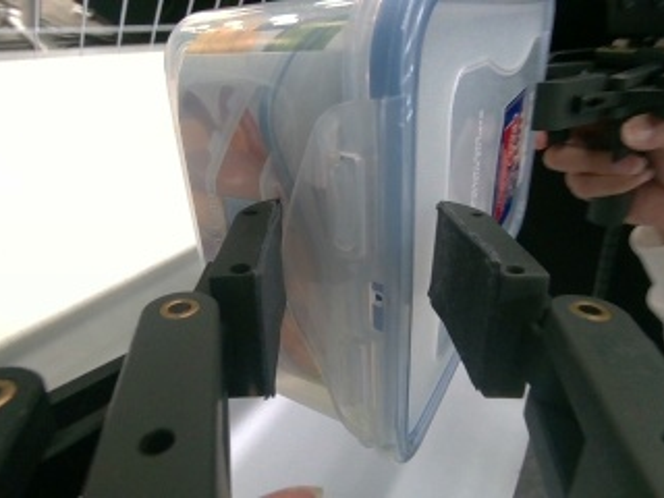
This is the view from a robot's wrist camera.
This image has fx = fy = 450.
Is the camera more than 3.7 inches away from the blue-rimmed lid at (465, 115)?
yes
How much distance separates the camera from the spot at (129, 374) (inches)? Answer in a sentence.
It's about 2.4 inches away.
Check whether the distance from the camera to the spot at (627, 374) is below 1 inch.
no
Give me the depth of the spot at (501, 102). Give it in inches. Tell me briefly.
Approximately 7.3 inches.
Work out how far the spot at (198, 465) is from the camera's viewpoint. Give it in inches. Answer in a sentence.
I'd say 1.9 inches.
